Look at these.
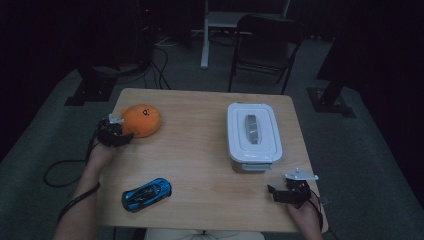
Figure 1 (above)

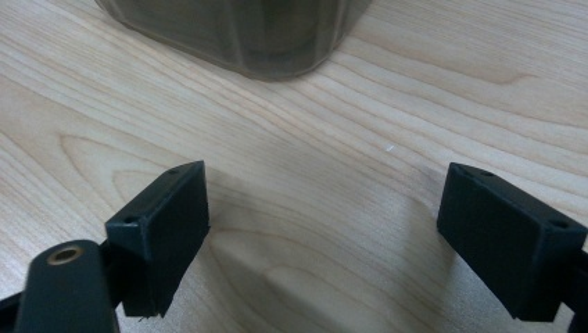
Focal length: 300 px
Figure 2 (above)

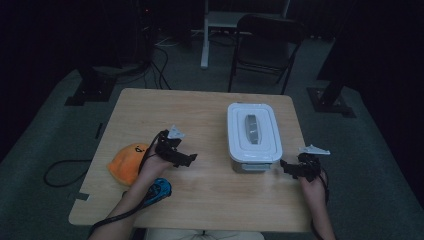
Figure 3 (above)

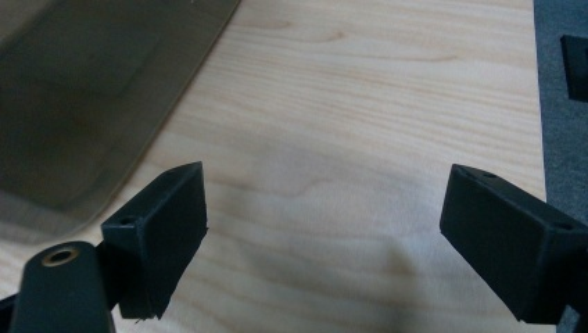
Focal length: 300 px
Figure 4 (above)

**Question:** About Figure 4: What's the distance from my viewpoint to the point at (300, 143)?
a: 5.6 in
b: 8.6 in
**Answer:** a

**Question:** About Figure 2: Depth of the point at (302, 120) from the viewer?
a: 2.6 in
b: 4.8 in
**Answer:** b

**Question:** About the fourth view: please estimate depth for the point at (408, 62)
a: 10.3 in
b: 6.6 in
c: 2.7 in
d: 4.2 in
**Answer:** b

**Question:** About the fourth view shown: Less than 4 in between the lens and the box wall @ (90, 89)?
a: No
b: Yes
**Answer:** a

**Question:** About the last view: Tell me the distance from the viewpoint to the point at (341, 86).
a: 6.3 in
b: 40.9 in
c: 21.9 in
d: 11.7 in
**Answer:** a

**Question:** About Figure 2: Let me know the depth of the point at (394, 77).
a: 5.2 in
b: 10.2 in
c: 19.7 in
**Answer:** a

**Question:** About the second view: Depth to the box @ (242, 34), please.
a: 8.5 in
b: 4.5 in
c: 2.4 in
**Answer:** b

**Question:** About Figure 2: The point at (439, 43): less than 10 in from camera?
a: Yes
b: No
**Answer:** a

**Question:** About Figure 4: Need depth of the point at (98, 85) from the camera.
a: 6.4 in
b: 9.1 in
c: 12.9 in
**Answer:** a

